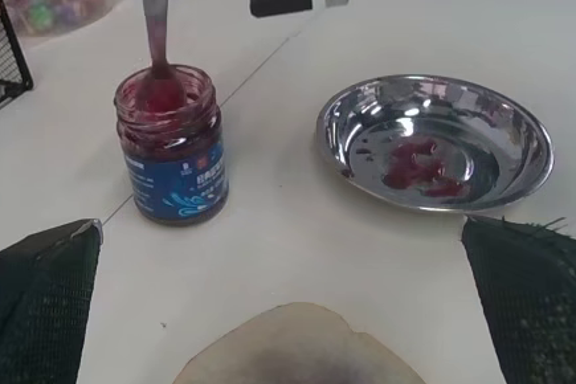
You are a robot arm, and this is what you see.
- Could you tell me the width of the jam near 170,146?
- Roughly 5.2 centimeters.
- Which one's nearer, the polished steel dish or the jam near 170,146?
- The jam.
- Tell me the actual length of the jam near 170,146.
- Roughly 8.2 centimeters.
